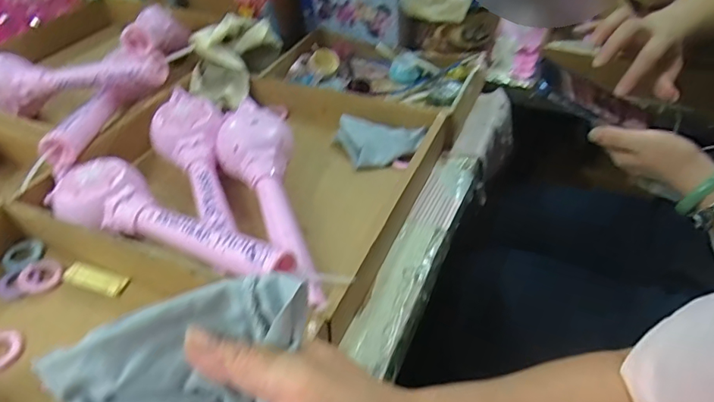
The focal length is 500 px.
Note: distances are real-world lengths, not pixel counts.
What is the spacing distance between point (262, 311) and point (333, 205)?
1.249 feet

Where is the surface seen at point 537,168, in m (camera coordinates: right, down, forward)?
(0.334, -0.060, 0.924)

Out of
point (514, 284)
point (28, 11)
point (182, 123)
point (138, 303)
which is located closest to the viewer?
point (138, 303)

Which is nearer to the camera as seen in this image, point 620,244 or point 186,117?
point 186,117

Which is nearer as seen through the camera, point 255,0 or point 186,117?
point 186,117

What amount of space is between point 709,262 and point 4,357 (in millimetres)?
746

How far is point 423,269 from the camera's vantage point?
50.6cm

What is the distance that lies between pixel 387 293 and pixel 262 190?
17.1 cm

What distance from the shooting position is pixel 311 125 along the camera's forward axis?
2.382 ft

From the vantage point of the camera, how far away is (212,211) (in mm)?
511

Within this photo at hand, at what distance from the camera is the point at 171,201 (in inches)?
23.72

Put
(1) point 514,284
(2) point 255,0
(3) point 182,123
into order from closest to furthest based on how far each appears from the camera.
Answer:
1. (3) point 182,123
2. (1) point 514,284
3. (2) point 255,0

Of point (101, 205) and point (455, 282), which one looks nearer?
point (101, 205)

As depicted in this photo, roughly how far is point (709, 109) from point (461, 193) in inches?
17.11

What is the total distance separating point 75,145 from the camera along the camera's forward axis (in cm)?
55.2

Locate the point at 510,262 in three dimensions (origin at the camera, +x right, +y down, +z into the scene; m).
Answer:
(0.203, 0.081, 0.660)

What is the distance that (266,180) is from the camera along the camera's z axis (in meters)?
0.537

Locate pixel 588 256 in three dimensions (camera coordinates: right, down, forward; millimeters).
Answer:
(316, 76, 681)

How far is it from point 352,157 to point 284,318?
16.08 inches

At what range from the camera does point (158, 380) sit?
0.238 metres

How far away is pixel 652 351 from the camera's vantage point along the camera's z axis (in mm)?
301

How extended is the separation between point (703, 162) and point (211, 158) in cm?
50.5

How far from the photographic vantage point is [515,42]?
0.825m
